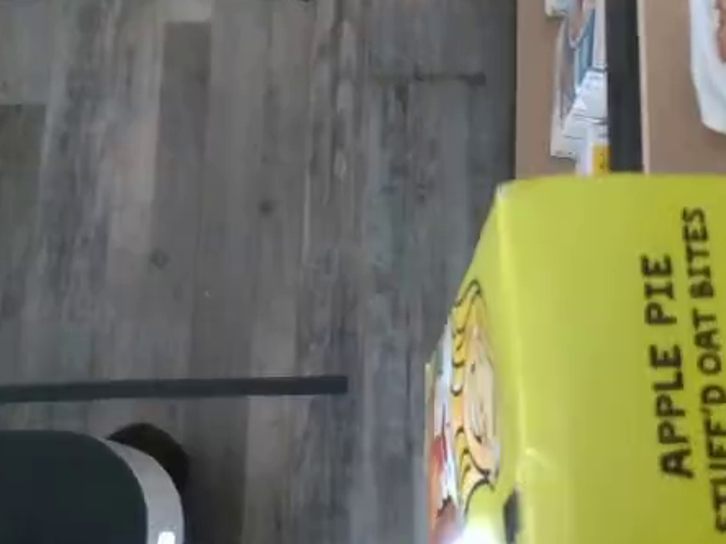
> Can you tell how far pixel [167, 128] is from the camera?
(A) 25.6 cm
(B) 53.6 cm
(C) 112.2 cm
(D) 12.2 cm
C
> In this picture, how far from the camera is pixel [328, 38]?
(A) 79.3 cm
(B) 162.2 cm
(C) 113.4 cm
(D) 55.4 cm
C
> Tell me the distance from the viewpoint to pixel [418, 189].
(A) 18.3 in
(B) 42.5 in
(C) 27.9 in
B
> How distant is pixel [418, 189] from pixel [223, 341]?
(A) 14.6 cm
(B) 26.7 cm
B
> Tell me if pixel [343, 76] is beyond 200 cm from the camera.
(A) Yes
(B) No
B
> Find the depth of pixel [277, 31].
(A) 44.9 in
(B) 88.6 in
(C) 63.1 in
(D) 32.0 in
A
